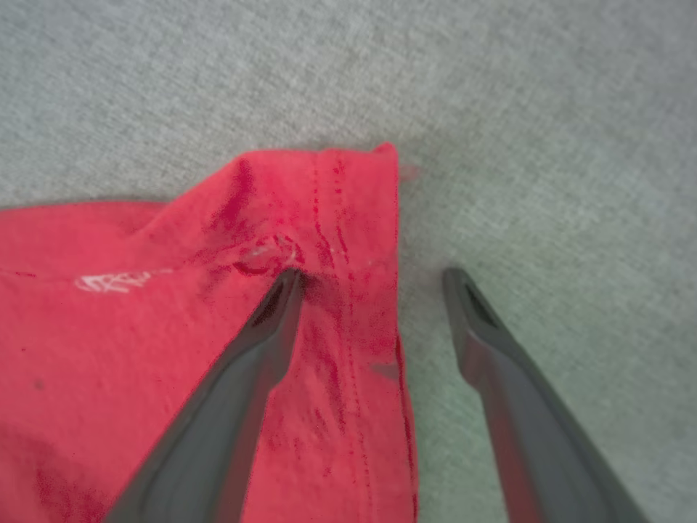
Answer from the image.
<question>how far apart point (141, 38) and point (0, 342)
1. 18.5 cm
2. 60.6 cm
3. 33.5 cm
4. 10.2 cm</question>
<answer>4</answer>
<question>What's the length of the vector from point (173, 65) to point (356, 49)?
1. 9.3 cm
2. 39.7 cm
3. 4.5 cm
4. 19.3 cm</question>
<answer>3</answer>
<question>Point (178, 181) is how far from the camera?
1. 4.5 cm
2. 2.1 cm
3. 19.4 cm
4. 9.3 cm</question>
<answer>4</answer>
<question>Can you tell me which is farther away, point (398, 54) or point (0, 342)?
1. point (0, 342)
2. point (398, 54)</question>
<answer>1</answer>
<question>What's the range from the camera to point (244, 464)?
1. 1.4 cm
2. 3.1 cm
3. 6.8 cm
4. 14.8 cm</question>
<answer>3</answer>
